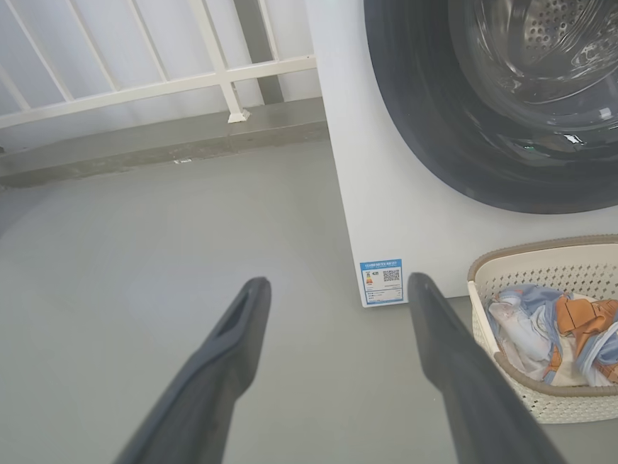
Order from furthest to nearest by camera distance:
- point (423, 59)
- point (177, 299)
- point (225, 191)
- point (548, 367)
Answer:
point (225, 191) → point (177, 299) → point (548, 367) → point (423, 59)

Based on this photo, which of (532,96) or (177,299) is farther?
(177,299)

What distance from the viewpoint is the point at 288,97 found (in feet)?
3.91

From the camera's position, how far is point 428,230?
0.49m

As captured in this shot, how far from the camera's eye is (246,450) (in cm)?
50.3

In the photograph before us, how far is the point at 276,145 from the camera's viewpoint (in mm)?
1148

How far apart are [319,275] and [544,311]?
40.7cm

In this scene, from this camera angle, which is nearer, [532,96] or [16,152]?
[532,96]

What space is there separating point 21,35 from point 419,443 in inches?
56.72

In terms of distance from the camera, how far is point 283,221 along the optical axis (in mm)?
872

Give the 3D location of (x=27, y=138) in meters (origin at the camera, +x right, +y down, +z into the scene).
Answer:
(-1.026, -0.342, 1.331)

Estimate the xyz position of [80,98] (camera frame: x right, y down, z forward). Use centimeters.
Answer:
(-74.7, -43.8, 118.1)

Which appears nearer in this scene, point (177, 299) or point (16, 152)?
point (177, 299)

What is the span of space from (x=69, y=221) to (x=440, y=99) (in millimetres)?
1079

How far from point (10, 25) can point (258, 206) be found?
90.5cm

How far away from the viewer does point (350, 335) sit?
23.91 inches

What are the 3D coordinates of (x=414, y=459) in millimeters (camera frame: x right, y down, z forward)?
(138, 301, 445)

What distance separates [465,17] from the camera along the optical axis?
0.31 m

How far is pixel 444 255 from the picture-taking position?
521 millimetres

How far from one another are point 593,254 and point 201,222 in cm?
83.9

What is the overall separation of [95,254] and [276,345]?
0.56 meters

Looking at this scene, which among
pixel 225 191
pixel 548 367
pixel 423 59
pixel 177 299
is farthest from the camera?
pixel 225 191

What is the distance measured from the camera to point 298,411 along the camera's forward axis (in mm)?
529
